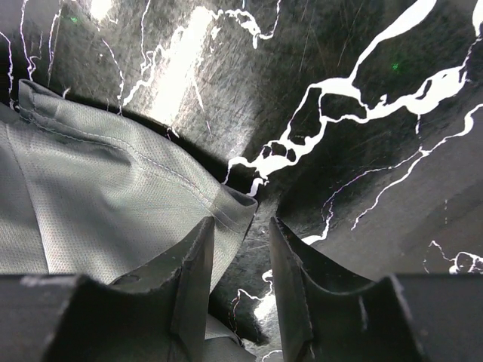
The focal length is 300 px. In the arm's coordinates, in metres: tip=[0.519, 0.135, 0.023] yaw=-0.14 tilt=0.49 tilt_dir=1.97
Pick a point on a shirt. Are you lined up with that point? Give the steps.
Shirt: pixel (112, 204)
Spot straight below the gripper: (243, 218)
Gap right in the picture ≈ -0.071 m
Gap up in the picture ≈ 0.003 m
Picture right, in the arm's axes = (cos(yaw), sin(yaw)) = (cos(-0.14), sin(-0.14)) = (0.990, -0.140)
Picture up, in the arm's axes = (-sin(yaw), cos(yaw)) = (0.140, 0.990)
Move = gap right × picture right + gap up × picture up = -0.071 × (0.990, -0.140) + 0.003 × (0.140, 0.990) = (-0.070, 0.013) m
New position = tip + move = (0.519, 0.135) + (-0.070, 0.013) = (0.449, 0.148) m
Distance to move = √((-0.070)² + 0.013²) = 0.071 m
Lined up (within 0.02 m)? 0.071 ≥ 0.02, so no
